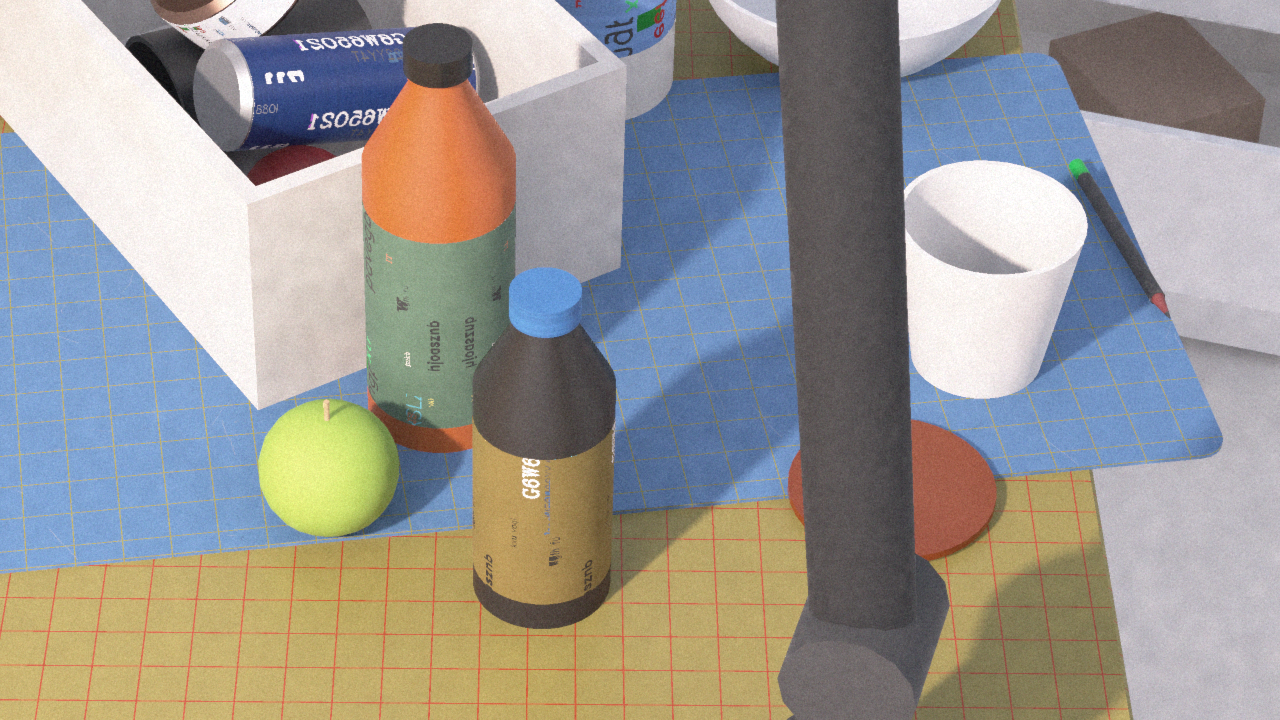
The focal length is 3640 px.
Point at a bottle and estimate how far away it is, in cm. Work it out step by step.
Pixel: (435, 244)
Opposite edges: (363, 238), (515, 238)
Size in pixels = 515 - 363 = 152 px
True size ≈ 6.7 cm
Distance = focal length · true size / size in pixels = 3640 · 6.7 / 152 = 160.4 cm
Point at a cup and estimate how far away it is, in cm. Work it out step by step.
Pixel: (987, 235)
Opposite edges: (994, 161), (1001, 396)
Size in pixels = √((1001 - 994)² + (396 - 161)²) = 235 px
True size ≈ 11.0 cm
Distance = focal length · true size / size in pixels = 3640 · 11.0 / 235 = 170.4 cm
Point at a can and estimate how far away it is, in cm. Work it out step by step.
Pixel: (300, 87)
Opposite edges: (302, 34), (309, 144)
Size in pixels = √((309 - 302)² + (144 - 34)²) = 110 px
True size ≈ 5.2 cm
Distance = focal length · true size / size in pixels = 3640 · 5.2 / 110 = 172.1 cm
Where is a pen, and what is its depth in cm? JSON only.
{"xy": [1119, 235], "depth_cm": 178.3}
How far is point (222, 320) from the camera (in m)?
1.676
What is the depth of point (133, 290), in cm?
174.1
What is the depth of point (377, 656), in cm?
156.1
